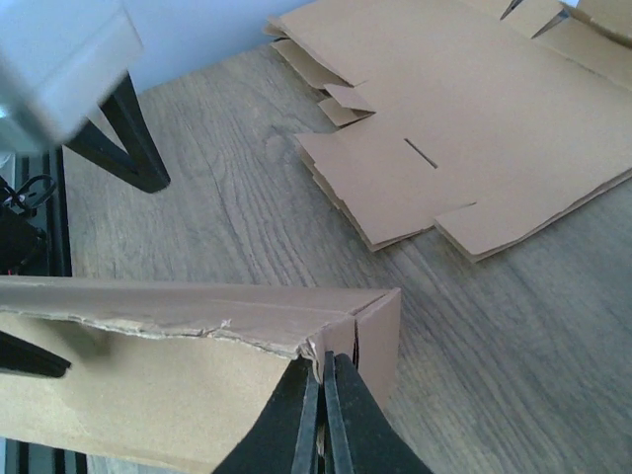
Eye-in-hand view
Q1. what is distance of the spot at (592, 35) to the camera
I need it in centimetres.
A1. 50.1 centimetres

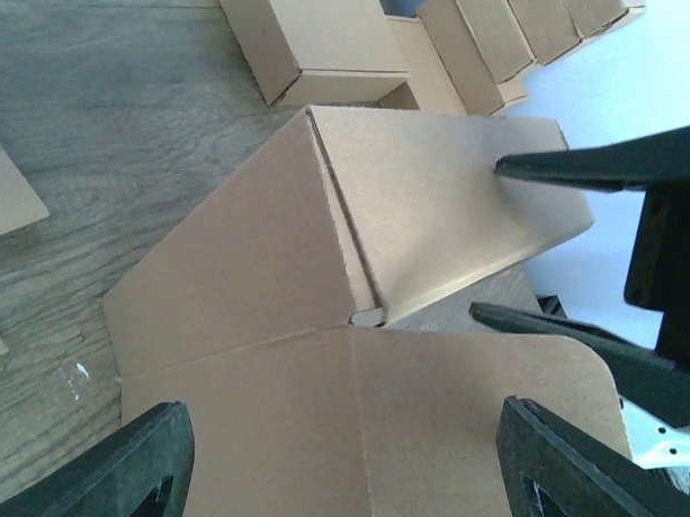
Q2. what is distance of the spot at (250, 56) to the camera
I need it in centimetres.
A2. 45.8 centimetres

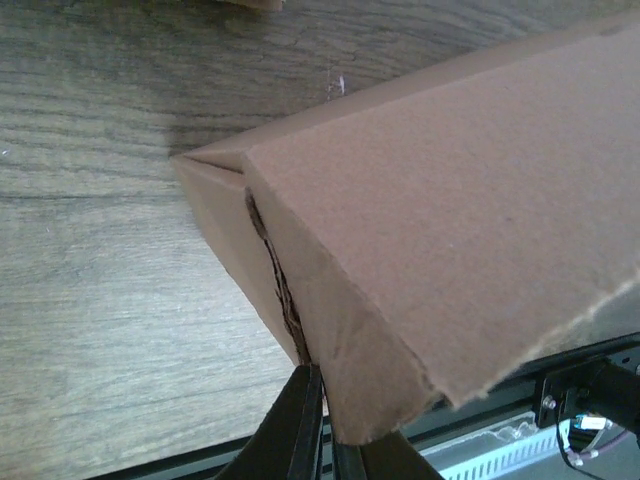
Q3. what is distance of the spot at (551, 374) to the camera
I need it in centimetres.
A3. 43.1 centimetres

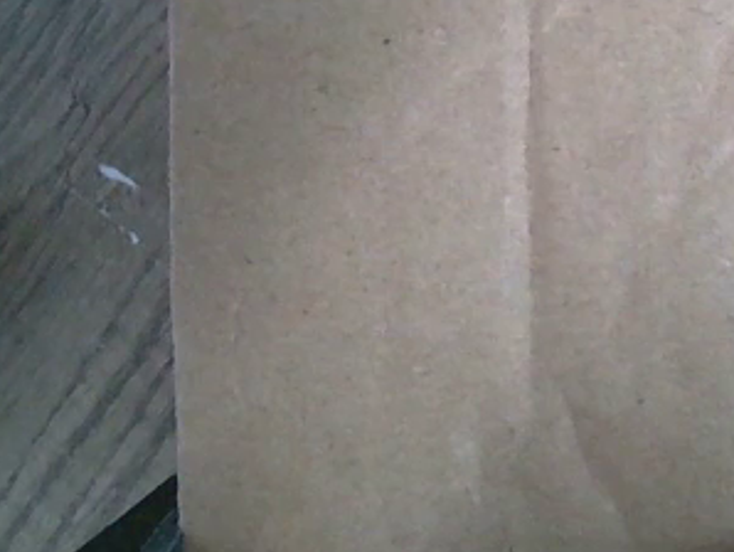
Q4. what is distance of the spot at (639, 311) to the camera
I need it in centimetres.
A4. 7.5 centimetres

